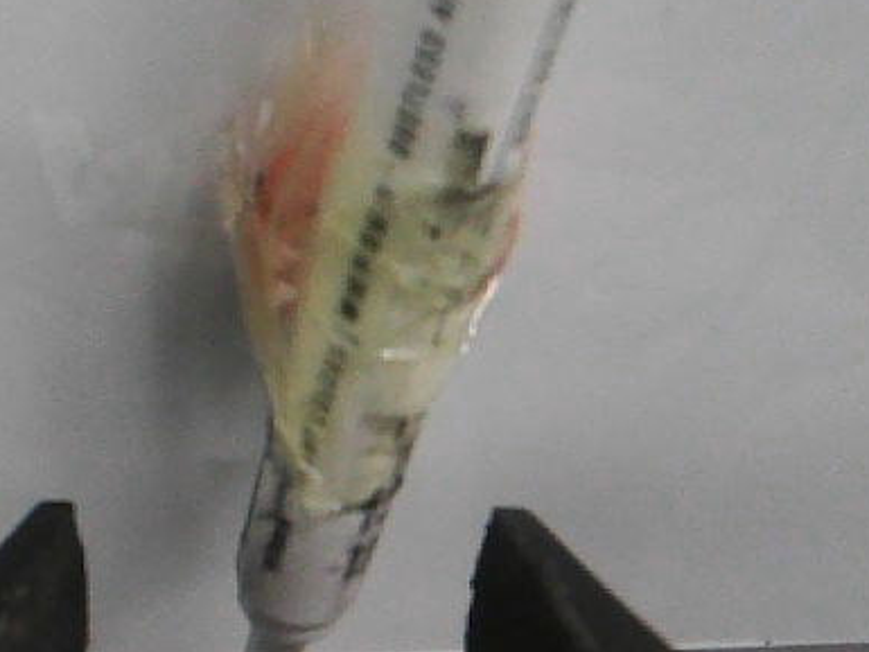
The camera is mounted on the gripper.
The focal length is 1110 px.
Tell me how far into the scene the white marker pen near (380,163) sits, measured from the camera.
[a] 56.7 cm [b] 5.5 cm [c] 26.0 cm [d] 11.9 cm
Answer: d
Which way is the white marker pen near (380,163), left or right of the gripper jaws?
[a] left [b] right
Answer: b
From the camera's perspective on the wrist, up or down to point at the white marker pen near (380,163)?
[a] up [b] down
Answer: a
